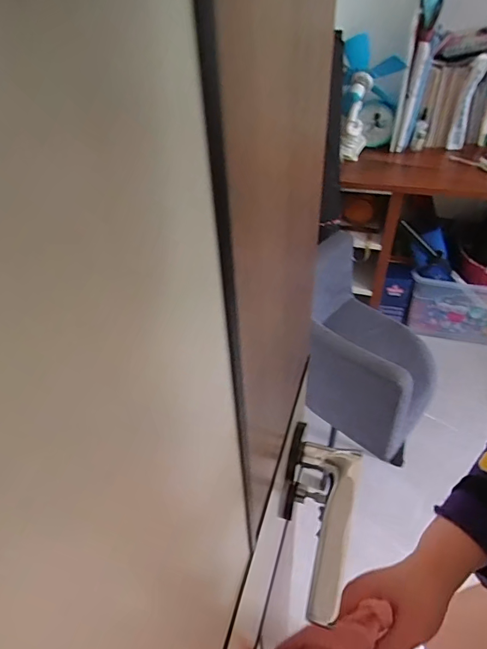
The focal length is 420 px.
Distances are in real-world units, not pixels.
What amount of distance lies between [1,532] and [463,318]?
1.642m

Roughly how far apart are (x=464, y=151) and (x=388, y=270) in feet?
1.456

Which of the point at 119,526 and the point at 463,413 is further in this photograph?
the point at 463,413

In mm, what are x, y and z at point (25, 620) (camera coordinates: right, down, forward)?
(-283, 385, 547)

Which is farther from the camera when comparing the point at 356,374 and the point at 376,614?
the point at 356,374

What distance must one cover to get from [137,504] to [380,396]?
0.525 metres

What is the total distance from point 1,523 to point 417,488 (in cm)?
123.8

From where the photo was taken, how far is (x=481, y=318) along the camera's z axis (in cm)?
164.4

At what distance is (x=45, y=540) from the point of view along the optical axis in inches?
23.38

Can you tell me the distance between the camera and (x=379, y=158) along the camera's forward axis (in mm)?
1374

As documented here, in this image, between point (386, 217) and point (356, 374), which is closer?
point (356, 374)

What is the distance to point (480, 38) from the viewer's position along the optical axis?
3.695 ft

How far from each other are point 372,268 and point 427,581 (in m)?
1.269

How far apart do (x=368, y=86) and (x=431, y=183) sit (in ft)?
1.141

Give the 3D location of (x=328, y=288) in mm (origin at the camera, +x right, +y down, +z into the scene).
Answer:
(255, -107, 1256)

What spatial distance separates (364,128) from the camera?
1.406m

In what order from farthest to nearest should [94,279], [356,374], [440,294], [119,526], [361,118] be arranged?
[440,294] > [361,118] > [356,374] > [119,526] > [94,279]

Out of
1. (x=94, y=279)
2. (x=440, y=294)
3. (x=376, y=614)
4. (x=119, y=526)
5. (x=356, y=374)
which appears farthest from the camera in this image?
(x=440, y=294)

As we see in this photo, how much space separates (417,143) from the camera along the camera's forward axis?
137.4cm

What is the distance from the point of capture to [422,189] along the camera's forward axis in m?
1.279

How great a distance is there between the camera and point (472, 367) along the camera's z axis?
1747 millimetres

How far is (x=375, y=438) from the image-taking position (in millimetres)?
1001

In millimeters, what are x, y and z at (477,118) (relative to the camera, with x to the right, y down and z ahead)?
(714, -629, 1279)
